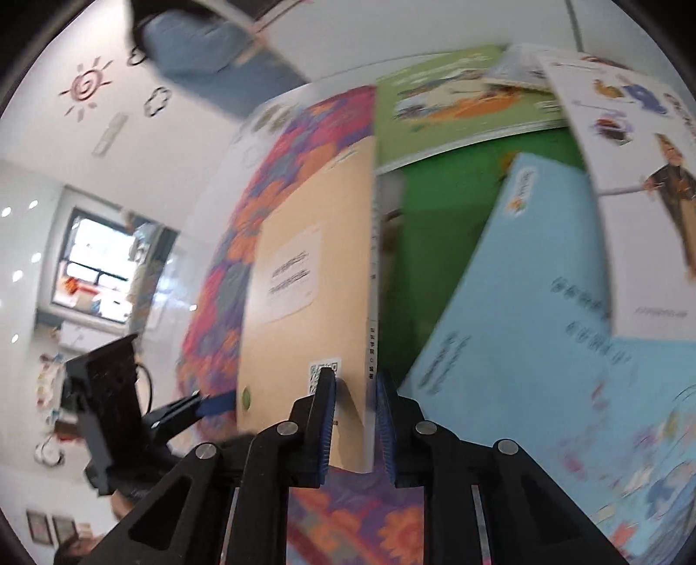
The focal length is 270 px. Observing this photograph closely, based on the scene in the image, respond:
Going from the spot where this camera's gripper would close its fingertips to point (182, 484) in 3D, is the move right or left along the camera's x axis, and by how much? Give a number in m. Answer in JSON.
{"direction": "left", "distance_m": 0.050}

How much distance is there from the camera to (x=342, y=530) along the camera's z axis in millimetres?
147

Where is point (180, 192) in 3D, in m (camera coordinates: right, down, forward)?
(-0.967, -0.629, 1.180)

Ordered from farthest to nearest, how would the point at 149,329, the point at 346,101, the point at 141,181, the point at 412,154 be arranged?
the point at 141,181 → the point at 149,329 → the point at 346,101 → the point at 412,154

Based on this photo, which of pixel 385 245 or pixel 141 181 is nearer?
pixel 385 245

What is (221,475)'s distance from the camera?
0.061 metres

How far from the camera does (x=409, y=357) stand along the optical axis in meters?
0.151

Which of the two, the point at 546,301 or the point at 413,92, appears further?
the point at 413,92

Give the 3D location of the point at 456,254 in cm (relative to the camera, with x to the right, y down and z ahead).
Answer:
(6.2, -3.0, 15.0)

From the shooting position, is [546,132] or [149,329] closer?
[546,132]

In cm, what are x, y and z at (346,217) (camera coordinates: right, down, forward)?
(-0.4, -6.0, 17.7)

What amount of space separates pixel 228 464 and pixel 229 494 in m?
0.011

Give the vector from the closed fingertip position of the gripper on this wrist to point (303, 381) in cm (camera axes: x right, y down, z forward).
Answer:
(-3.1, 1.0, 2.6)

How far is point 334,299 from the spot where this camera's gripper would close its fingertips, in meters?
0.051

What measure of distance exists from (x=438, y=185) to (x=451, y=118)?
0.250 feet

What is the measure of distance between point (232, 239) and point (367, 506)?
14.06 inches

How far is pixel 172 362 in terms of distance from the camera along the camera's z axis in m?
0.401

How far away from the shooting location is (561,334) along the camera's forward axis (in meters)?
0.103

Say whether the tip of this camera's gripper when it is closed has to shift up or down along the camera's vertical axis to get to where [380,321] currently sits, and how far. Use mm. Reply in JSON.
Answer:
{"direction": "up", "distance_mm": 25}

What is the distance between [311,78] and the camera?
1.323ft

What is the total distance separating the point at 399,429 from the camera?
0.078 m

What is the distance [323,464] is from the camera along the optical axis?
0.070m

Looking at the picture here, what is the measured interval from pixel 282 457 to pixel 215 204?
53.6cm

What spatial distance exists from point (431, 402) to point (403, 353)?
0.035 meters

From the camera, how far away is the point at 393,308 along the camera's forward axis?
16.7cm

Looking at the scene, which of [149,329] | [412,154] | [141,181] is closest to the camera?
[412,154]

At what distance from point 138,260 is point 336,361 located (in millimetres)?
2066
